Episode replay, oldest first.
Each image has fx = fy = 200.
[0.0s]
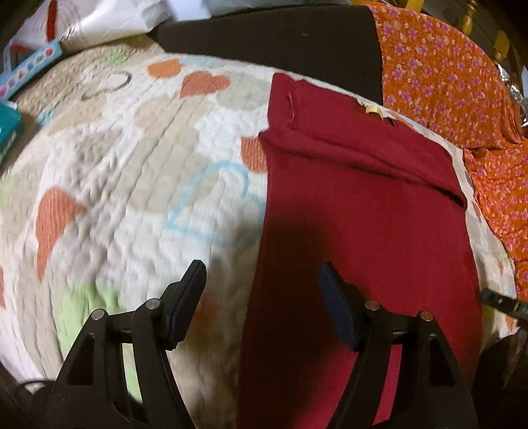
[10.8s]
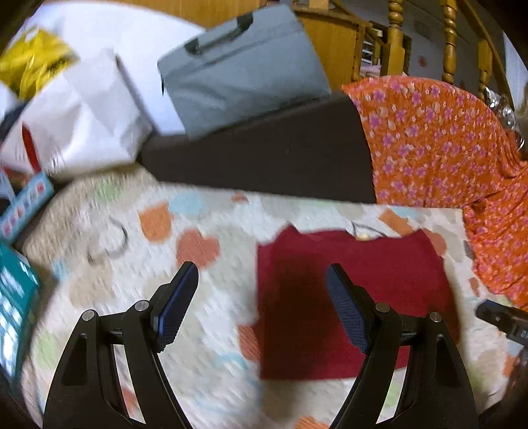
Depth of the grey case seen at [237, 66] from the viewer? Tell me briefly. Around 13.9 inches.
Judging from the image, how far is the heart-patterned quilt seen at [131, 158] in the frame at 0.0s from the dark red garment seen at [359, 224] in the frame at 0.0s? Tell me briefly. 9.7 inches
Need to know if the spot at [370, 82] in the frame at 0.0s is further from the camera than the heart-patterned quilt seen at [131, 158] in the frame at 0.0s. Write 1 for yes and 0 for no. 1
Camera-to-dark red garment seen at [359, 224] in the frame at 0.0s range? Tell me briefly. It's roughly 7.2 inches from the lens.
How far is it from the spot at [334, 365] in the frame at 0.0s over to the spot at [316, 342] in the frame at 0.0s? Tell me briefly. Best guess: 1.0 inches.
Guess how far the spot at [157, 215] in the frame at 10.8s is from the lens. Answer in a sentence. The spot at [157, 215] in the frame at 10.8s sits about 15.5 inches away.
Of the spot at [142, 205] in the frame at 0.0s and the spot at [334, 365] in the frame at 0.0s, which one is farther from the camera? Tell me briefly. The spot at [142, 205] in the frame at 0.0s, by depth.
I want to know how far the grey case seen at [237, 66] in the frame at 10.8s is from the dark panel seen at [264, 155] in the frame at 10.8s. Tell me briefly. They're about 8.6 inches apart.
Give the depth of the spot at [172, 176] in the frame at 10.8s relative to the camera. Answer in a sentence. The spot at [172, 176] in the frame at 10.8s sits about 19.7 inches away.
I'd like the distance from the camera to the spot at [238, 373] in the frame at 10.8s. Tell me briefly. About 8.5 inches from the camera.
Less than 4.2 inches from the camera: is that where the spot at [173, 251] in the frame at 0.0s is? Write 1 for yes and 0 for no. 0
